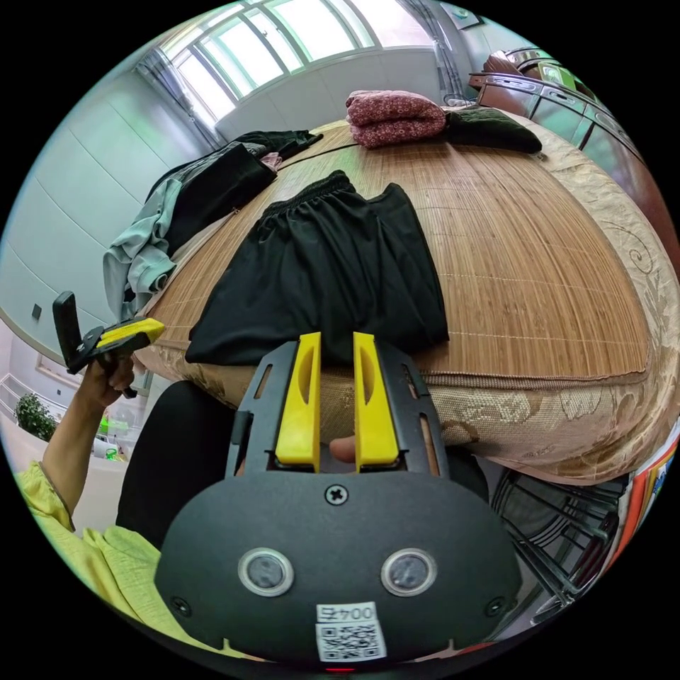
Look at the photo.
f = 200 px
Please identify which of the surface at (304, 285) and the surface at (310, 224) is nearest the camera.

the surface at (304, 285)

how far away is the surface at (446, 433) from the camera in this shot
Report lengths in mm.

154 millimeters

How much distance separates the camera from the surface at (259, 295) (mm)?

271 millimeters

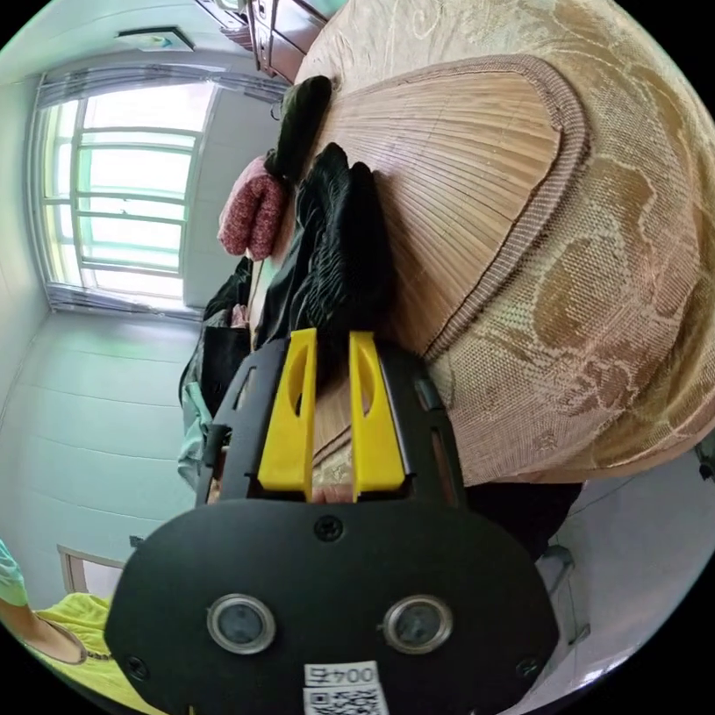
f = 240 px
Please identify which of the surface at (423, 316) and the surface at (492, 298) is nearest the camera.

the surface at (492, 298)

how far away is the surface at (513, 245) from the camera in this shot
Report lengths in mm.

93 millimeters

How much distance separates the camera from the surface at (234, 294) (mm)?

1219 millimeters

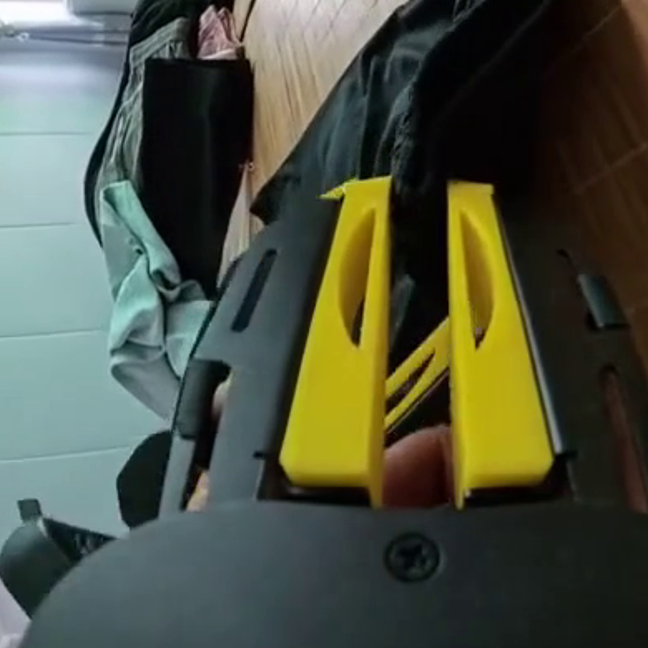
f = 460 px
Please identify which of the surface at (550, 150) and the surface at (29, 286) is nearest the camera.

the surface at (550, 150)

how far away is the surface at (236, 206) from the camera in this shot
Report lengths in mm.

926 millimeters

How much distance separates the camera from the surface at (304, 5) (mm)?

555 millimeters

